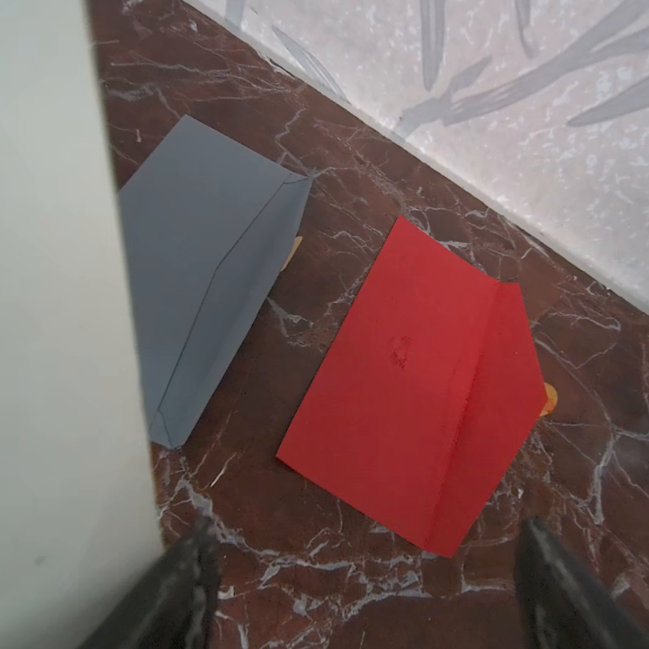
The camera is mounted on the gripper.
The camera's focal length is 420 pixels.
What is the depth gap between the gripper fingertips and the envelope near (x=422, y=404), along the approach direction only? Round it. Use a full sentence.
Looking down the gripper's axis, the fingertips are behind the envelope near (x=422, y=404) by 0.18 m.

How much left-right adjustment before the fingers are lined up with the envelope near (x=422, y=404)? Round it. Use a full sentence.
Taken left-right from the claw, the envelope near (x=422, y=404) is located 0.04 m right.

